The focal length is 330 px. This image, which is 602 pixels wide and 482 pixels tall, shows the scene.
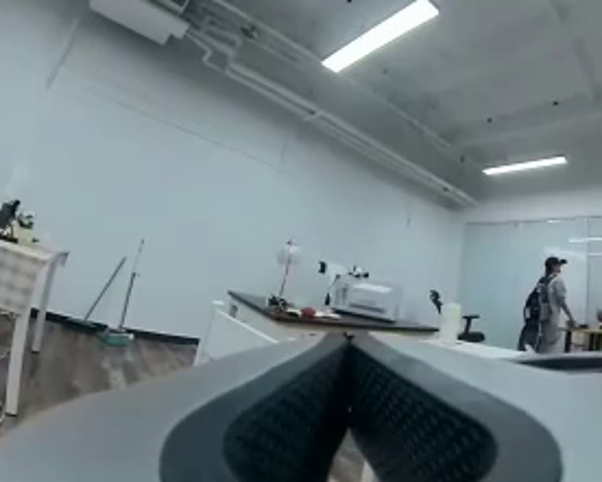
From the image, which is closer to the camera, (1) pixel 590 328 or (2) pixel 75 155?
(2) pixel 75 155

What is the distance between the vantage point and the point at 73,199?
279.7 centimetres

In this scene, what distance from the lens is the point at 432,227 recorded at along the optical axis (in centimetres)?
563.3

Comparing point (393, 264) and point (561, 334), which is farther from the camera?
point (393, 264)

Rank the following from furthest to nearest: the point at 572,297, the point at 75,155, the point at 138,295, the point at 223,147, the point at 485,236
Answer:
the point at 485,236, the point at 572,297, the point at 223,147, the point at 138,295, the point at 75,155

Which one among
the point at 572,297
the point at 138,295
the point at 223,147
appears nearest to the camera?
the point at 138,295

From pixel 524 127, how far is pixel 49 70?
5996 mm

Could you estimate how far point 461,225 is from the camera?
19.680 feet

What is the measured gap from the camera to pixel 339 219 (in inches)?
174.36

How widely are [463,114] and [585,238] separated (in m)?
2.747

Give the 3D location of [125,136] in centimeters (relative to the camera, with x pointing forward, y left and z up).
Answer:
(299.9, 175.4, 96.7)

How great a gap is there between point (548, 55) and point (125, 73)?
467.4 cm

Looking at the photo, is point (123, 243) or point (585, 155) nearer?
point (123, 243)

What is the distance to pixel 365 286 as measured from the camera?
7.104ft

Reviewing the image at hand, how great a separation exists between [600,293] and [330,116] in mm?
4552

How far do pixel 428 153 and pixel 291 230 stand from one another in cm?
291.2

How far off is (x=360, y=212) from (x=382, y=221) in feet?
1.559

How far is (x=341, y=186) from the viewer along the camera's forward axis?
14.616 ft

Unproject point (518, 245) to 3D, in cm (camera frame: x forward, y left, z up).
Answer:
(483.6, -358.1, -18.9)

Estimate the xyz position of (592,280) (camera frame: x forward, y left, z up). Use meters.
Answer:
(3.791, -4.169, -0.765)

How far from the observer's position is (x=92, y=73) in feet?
9.015

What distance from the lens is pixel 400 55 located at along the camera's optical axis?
3.487m

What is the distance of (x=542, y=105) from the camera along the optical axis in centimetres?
368.8
